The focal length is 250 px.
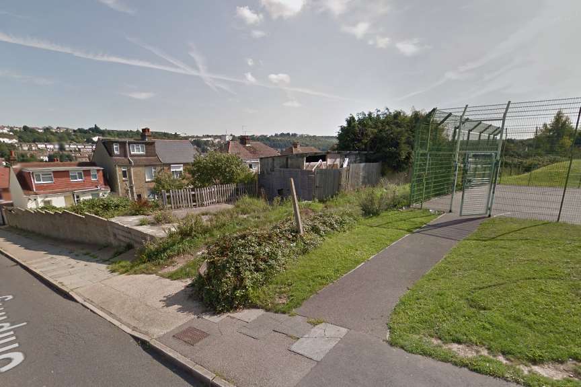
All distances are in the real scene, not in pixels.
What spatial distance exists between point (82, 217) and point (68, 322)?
8491mm

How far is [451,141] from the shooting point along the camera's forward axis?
10641 mm

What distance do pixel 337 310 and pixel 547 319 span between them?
2.72 m

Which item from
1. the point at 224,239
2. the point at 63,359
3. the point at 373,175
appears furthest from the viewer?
the point at 373,175

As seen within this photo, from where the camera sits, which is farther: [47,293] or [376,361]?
[47,293]

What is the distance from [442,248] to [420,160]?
509 cm

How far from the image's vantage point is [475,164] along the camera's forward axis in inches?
355

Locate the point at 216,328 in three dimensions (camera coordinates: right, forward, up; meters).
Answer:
(-1.25, 4.20, -2.29)

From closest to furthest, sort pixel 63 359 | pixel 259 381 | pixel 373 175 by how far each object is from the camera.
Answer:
pixel 259 381 < pixel 63 359 < pixel 373 175

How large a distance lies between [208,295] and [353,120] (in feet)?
66.0

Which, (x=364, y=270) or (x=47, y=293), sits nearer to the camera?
(x=364, y=270)

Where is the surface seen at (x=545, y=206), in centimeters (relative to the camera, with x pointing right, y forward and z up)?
(933, 901, -47)

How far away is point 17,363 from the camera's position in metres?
3.97

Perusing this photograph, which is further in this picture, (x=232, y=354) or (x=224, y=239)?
(x=224, y=239)

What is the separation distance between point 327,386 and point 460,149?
11.4 m

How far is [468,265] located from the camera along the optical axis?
5012 mm

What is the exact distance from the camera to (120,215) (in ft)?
37.6

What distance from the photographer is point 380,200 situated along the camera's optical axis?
10461 mm

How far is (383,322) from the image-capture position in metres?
3.69

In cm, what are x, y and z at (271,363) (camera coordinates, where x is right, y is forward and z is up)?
(-25, 323, -223)

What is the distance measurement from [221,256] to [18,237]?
21100 mm

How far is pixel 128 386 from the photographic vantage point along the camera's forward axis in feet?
10.7

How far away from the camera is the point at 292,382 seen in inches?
115
